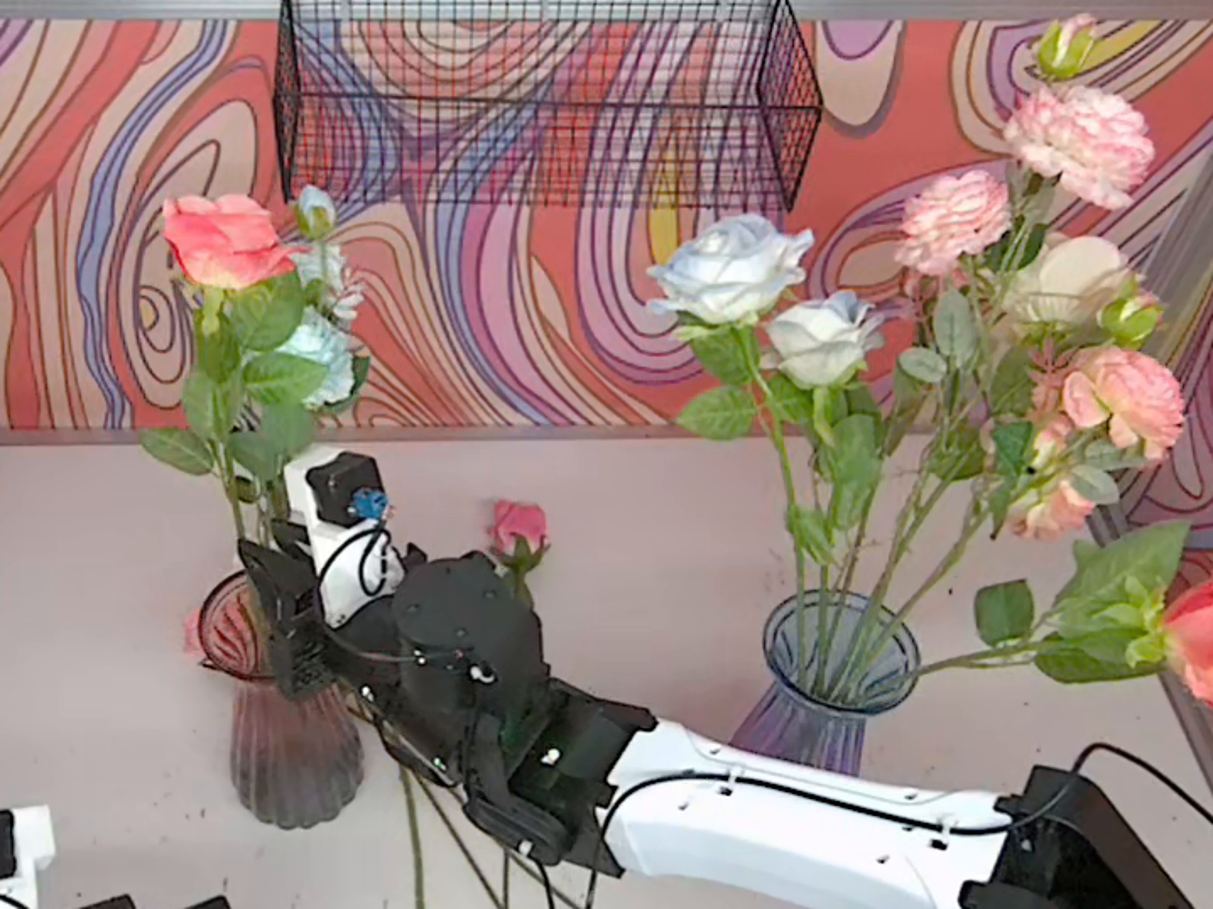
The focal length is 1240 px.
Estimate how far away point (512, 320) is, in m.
1.19
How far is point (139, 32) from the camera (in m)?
0.97
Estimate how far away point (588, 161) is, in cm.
106.2
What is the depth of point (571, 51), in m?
0.99
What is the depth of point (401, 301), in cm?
116.8
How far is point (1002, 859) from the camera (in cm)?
49.2
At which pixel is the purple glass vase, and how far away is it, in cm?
(835, 661), 84.6 cm
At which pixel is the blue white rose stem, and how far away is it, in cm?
(815, 350), 74.4 cm
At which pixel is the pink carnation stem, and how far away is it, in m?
(980, 228), 0.699 m
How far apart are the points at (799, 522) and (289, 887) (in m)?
0.46
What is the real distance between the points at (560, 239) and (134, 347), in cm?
41.9
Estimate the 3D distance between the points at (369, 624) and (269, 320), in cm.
20.2
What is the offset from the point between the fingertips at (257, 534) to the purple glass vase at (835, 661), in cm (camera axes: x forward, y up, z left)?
8.7, -8.5, -38.1
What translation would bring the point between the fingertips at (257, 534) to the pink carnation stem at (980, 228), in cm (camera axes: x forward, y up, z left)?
-6.0, 17.2, -41.7
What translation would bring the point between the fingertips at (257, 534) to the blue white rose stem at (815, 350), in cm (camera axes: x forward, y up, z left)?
-1.4, 11.0, -33.7
